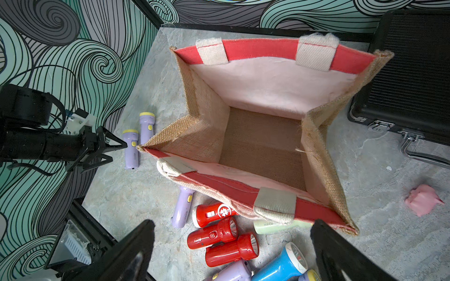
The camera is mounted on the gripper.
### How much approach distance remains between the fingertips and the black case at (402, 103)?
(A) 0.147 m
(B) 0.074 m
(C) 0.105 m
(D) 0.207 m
(D)

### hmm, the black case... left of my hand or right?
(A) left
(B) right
(B)

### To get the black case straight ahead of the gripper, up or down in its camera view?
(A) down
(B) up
(B)

